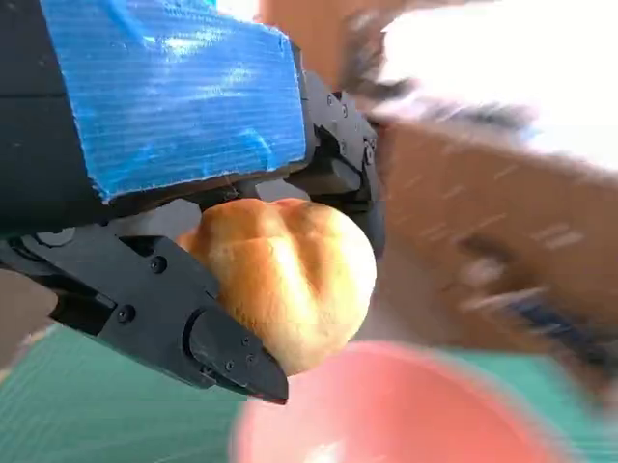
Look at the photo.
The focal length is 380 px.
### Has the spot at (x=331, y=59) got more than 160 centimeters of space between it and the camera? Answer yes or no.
Yes

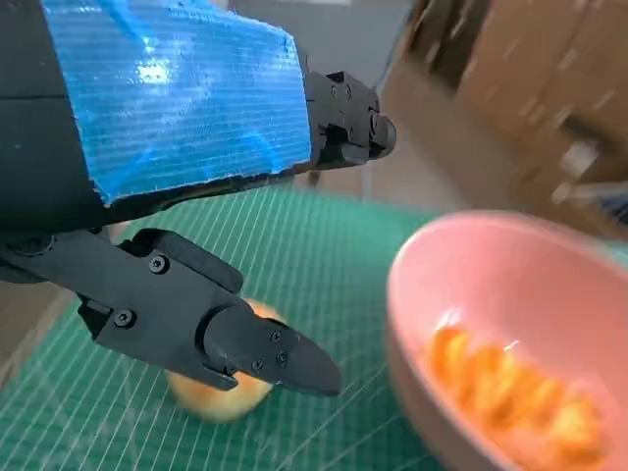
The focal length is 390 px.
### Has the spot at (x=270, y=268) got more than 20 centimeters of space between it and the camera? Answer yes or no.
Yes

